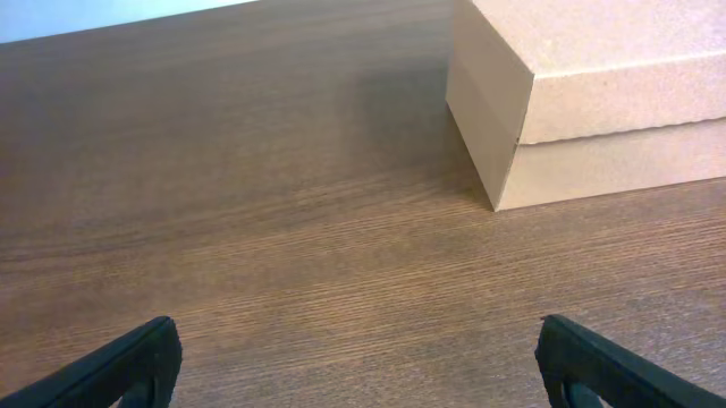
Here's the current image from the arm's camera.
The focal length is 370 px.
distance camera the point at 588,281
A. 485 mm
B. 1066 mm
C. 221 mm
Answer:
C
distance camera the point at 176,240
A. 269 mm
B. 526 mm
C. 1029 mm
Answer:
A
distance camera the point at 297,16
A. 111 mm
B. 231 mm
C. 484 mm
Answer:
C
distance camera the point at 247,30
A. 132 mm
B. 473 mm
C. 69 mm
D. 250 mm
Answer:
B
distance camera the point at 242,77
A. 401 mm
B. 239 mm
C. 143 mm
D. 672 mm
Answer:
A
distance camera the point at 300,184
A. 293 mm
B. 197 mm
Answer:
A
